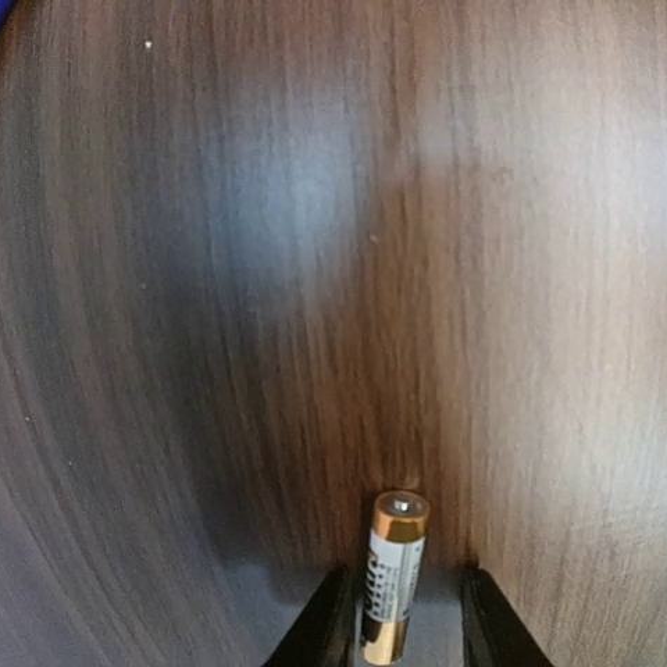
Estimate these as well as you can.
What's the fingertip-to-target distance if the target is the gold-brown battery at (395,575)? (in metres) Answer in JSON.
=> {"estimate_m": 0.013}
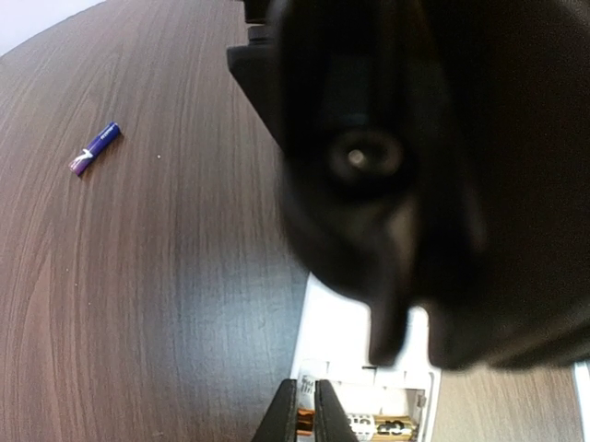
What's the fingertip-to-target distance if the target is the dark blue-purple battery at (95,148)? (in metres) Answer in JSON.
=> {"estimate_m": 0.189}
